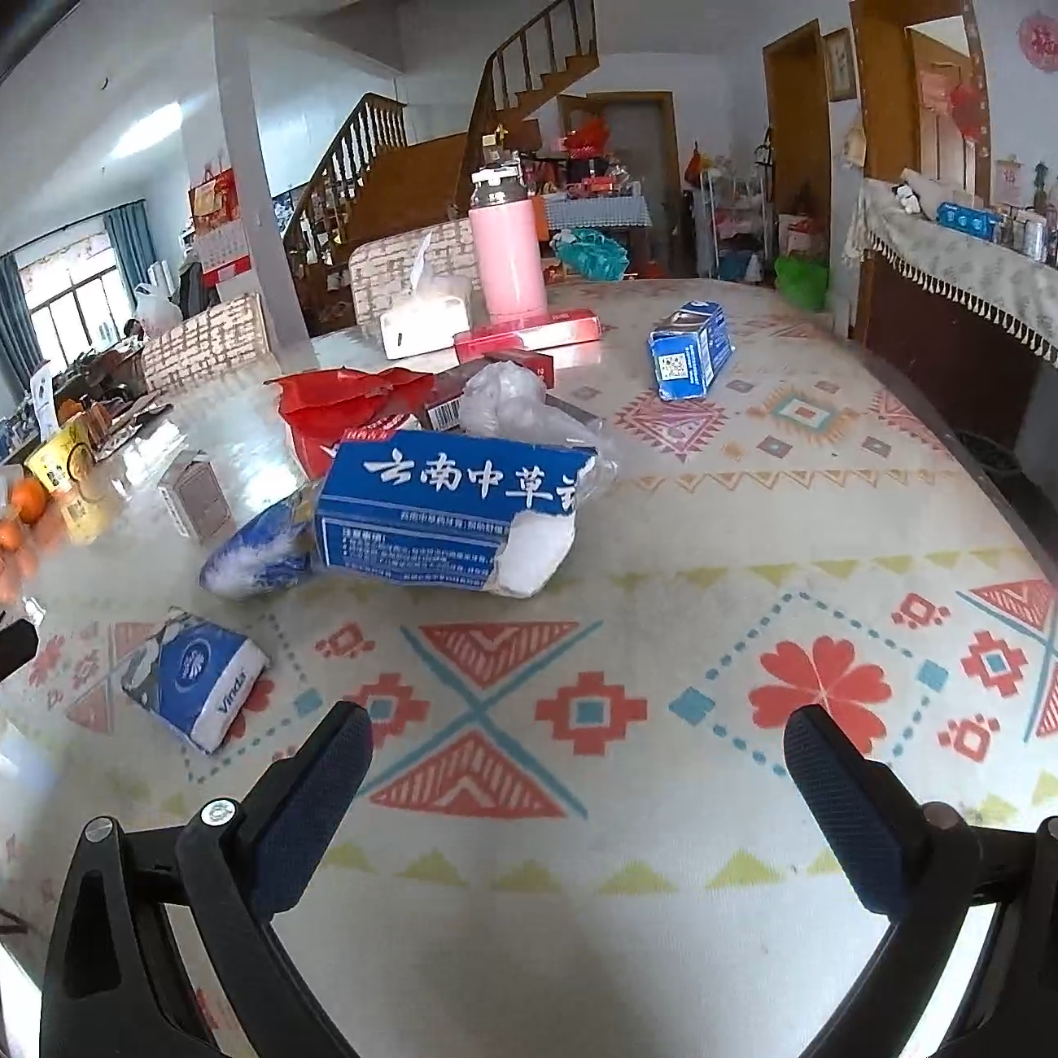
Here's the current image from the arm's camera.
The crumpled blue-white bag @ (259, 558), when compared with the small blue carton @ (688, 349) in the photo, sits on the left.
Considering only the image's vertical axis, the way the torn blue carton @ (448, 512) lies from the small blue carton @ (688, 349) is down.
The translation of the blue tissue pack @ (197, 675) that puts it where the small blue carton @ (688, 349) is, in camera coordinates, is 23.0 cm right, 18.5 cm up and 14.0 cm forward.
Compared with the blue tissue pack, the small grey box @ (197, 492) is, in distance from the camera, farther.
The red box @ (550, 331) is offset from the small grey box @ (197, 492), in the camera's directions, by 23.6 cm right, 16.6 cm up and 16.2 cm forward.
